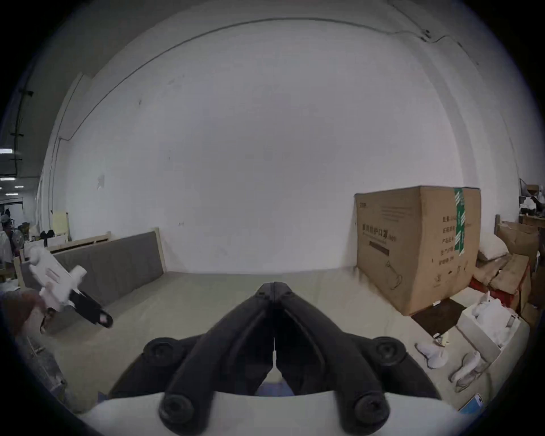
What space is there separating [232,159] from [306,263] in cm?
86.6

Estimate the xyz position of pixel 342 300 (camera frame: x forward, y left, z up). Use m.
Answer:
(0.631, -0.321, -0.374)

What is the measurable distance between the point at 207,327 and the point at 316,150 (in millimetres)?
1128

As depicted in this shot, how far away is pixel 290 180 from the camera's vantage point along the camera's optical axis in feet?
3.292

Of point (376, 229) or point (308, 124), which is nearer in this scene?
point (376, 229)

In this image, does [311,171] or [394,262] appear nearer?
[394,262]

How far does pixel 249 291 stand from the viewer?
2.664 feet

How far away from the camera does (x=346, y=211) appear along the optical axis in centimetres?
98.5

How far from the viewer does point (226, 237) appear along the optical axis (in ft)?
3.535

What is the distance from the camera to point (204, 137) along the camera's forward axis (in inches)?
40.64

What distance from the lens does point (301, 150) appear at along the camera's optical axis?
3.208ft

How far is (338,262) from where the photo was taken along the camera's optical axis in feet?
3.343

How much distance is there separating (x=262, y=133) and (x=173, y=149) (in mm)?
735

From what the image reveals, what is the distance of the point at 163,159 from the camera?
108.0 centimetres

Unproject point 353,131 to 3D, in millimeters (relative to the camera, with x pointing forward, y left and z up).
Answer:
(925, -561, 602)

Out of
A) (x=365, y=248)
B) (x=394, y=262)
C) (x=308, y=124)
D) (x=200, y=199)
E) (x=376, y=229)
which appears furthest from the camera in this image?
(x=200, y=199)

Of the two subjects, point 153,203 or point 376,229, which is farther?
point 153,203

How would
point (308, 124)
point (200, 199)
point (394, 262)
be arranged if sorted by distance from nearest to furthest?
point (394, 262), point (308, 124), point (200, 199)

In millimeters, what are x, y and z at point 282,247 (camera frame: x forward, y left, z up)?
(1046, -65, -195)

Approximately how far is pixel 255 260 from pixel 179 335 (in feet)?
2.271

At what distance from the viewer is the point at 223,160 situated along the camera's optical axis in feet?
3.392

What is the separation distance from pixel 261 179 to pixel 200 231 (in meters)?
0.571

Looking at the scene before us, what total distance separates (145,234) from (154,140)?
2.720 ft
